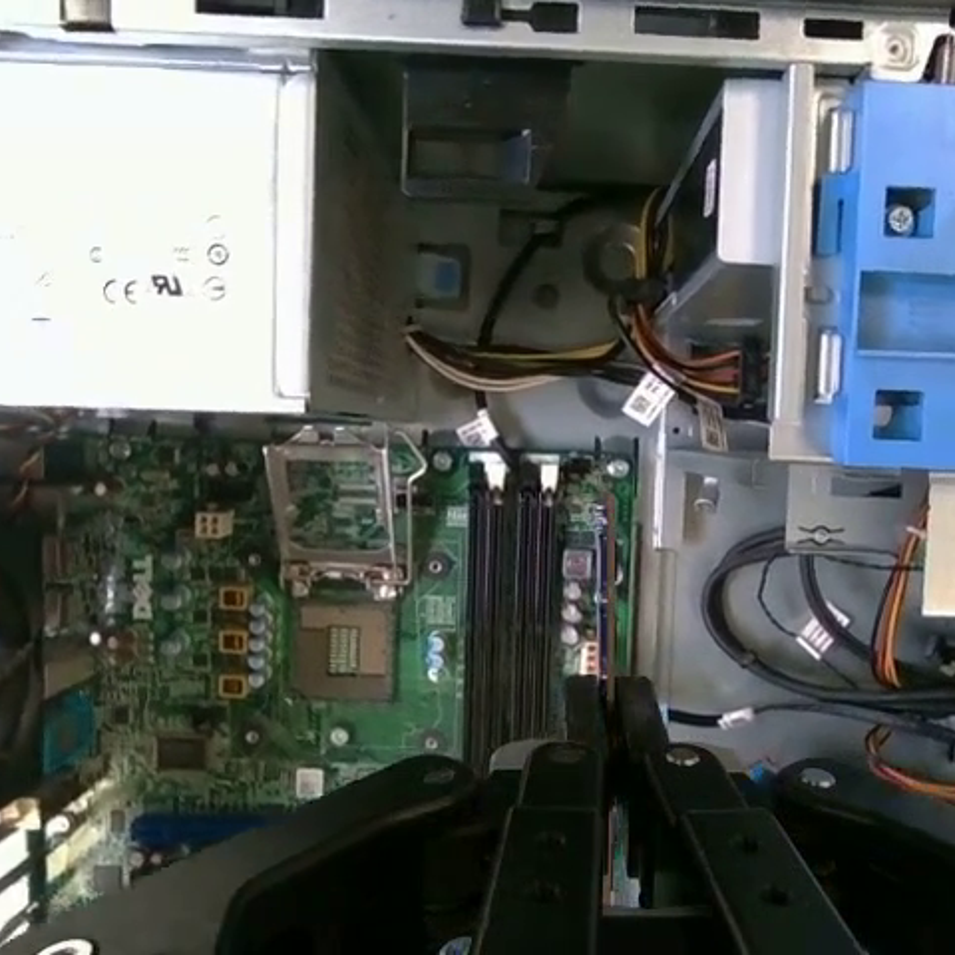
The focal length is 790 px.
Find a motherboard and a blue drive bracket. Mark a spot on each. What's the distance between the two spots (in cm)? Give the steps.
Motherboard: at (327, 605), depth: about 32.6 cm
Blue drive bracket: at (924, 223), depth: about 17.1 cm
Offset across the image: about 20.5 cm
Depth offset = 32.6 - 17.1 = 15.5 cm
Straight-line distance = sqrt(offset across the image^2 + depth offset^2) = sqrt(20.5^2 + 15.5^2) = 25.7 cm
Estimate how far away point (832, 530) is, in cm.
28.5
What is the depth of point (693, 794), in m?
0.106
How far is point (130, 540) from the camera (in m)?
0.324
